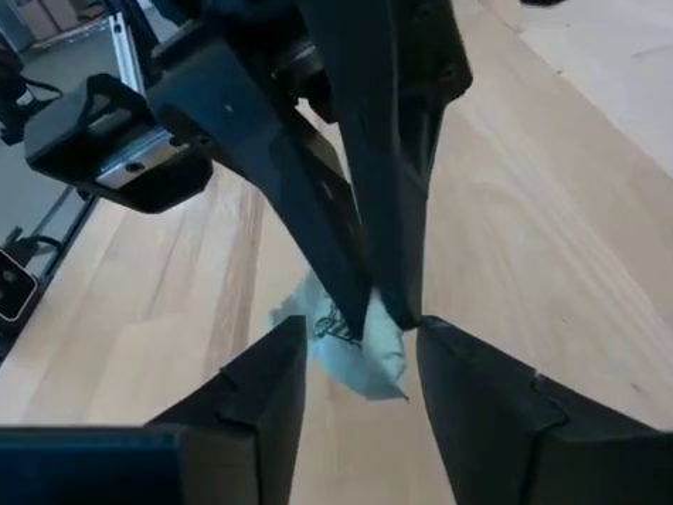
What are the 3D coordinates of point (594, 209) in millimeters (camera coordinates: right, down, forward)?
(133, -22, 242)

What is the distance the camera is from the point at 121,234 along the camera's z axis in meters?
0.369

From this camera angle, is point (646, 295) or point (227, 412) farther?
point (646, 295)

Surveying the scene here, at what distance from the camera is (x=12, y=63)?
633 mm

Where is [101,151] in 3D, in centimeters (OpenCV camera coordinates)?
(-7.9, -3.4, 14.9)

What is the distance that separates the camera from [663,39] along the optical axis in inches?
13.48

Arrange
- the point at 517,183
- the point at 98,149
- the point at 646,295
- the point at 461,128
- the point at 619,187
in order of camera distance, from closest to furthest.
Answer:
the point at 98,149
the point at 646,295
the point at 619,187
the point at 517,183
the point at 461,128

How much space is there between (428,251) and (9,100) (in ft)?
2.241

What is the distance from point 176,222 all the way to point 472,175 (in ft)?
0.733

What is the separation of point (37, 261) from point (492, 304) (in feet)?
1.137

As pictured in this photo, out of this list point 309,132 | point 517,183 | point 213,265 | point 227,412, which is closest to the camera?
point 227,412

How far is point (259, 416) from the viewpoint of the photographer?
2.38 inches

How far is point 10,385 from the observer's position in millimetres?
276

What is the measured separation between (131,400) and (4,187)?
3341 millimetres

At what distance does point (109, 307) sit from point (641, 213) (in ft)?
1.041

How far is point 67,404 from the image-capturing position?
249 mm

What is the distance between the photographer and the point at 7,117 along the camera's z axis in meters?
0.648

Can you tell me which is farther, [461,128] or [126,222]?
[126,222]

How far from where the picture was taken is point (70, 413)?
0.244m

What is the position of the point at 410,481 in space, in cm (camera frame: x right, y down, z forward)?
(2.7, 8.5, 17.2)

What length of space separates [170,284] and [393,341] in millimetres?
237

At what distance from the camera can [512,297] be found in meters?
0.218
